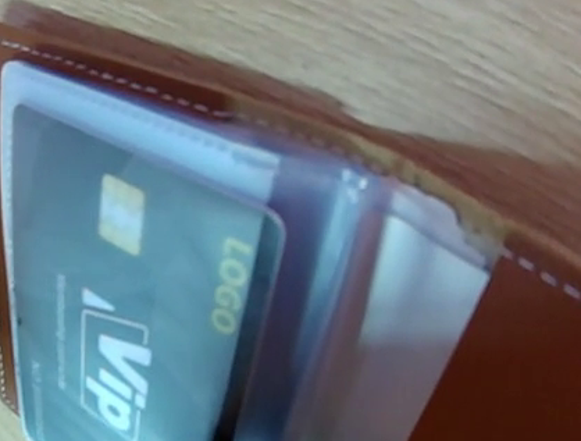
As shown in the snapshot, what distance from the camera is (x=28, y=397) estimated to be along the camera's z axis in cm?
12.0

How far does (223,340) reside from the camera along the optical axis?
0.283ft

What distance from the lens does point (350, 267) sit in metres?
0.079

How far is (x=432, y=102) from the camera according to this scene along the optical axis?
71 millimetres

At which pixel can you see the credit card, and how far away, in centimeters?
(136,298), 9.2 centimeters

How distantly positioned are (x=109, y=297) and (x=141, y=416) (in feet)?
0.080

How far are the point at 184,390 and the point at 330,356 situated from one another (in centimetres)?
2.6

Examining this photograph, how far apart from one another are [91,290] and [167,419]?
0.026m

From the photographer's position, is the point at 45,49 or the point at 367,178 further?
the point at 45,49

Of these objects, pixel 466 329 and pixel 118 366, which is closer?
pixel 466 329

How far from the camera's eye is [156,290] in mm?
89

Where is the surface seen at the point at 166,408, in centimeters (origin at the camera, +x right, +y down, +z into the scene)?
(-2.1, 3.3, 9.7)

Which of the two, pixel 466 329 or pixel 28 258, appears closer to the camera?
pixel 466 329

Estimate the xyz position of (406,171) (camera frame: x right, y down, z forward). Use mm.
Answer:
(15, -6, 75)

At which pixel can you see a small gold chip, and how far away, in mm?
(120,214), 88 mm

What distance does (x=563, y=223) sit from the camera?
68 mm

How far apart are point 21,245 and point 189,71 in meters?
0.048

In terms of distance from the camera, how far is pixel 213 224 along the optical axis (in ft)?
0.265

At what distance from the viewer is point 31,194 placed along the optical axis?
97mm
